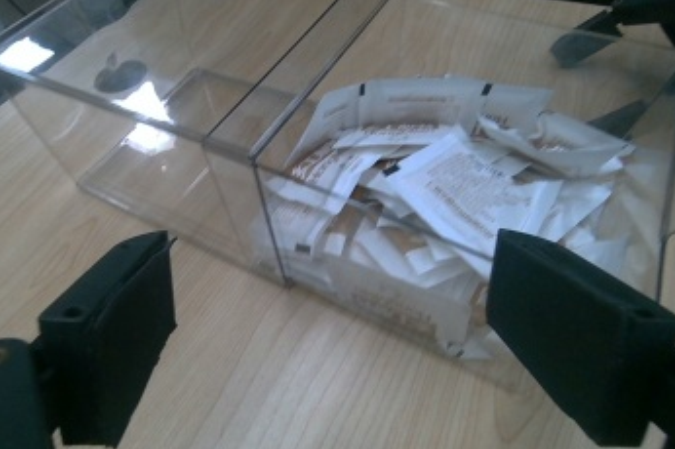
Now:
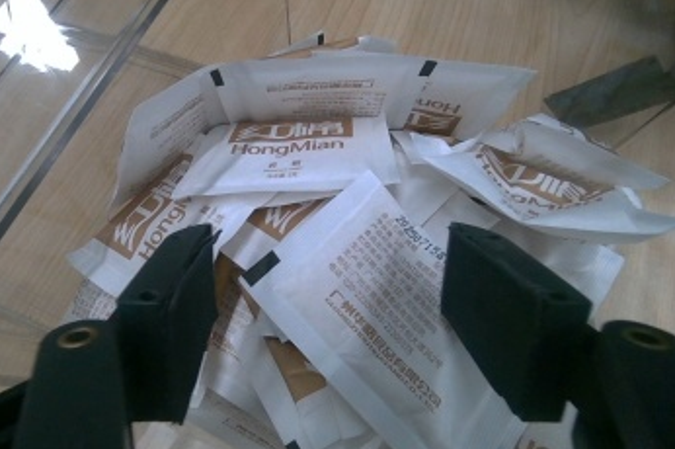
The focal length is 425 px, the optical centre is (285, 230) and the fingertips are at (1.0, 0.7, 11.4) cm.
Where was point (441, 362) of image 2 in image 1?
[494, 218]
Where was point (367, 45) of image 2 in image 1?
[450, 78]
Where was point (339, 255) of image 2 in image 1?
[433, 168]
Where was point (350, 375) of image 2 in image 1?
[439, 220]
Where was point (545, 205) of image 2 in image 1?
[559, 157]
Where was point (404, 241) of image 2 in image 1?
[472, 165]
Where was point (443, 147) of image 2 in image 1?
[497, 125]
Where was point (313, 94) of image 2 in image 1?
[414, 106]
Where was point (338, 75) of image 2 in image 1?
[432, 92]
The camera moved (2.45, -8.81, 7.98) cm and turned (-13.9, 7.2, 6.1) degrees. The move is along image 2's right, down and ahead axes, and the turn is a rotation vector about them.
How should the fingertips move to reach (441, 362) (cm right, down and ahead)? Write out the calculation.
Match in image 1: (494, 218)
Lens distortion: small
Without the rotation = (494, 218) rotated by (13.9, -7.2, -6.1) degrees = (430, 96)
Shift in y = 96 − 362 = -266 px
Pixels from centre = 96 − 230 = -134 px
Depth = (focal length × move down − pixels from centre × move ahead) / shift = (425 × (-8.81) − (-134) × 7.98) / (-266) = (-3744.25 − (-1069.32)) / (-266) = -2674.93 / (-266) = 10.1 cm
Right of the camera = (x − centre x) × depth / focal length = (441 − 285) × 10.1 / 425 = 3.7 cm
Down from the camera = (y − centre y) × depth / focal length = (362 − 230) × 10.1 / 425 = 3.1 cm
From the fingertips = (right, down, depth) − fingertips = (3.7, 3.1, 10.1) − (1.0, 0.7, 11.4) = (2.7, 2.4, -1.3) cm
Would the fingertips close on that exact spot? no
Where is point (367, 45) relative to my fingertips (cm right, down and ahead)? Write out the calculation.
Match in image 1: (450, 78)
Lens distortion: small
Without the rotation = (450, 78) rotated by (13.9, -7.2, -6.1) degrees = (384, -59)
Shift in y = -59 − 45 = -104 px
Pixels from centre = -59 − 230 = -289 px
Depth = (focal length × move down − pixels from centre × move ahead) / shift = (425 × (-8.81) − (-289) × 7.98) / (-104) = (-3744.25 − (-2306.22)) / (-104) = -1438.03 / (-104) = 13.8 cm
Right of the camera = (x − centre x) × depth / focal length = (367 − 285) × 13.8 / 425 = 2.7 cm
Down from the camera = (y − centre y) × depth / focal length = (45 − 230) × 13.8 / 425 = -6.0 cm
From the fingertips = (right, down, depth) − fingertips = (2.7, -6.0, 13.8) − (1.0, 0.7, 11.4) = (1.7, -6.7, 2.4) cm
Would the fingertips close on that exact spot? no
